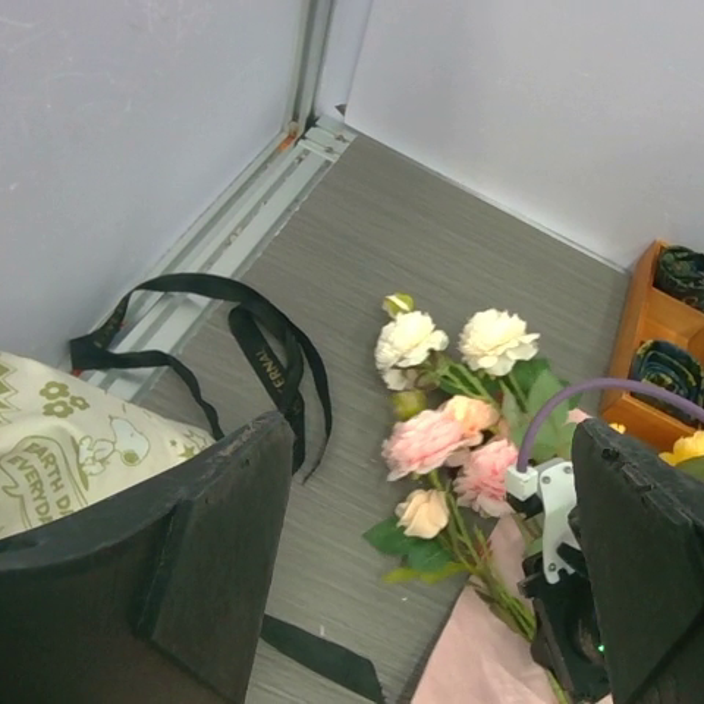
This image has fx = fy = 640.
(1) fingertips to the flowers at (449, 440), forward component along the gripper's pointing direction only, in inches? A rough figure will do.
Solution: 8
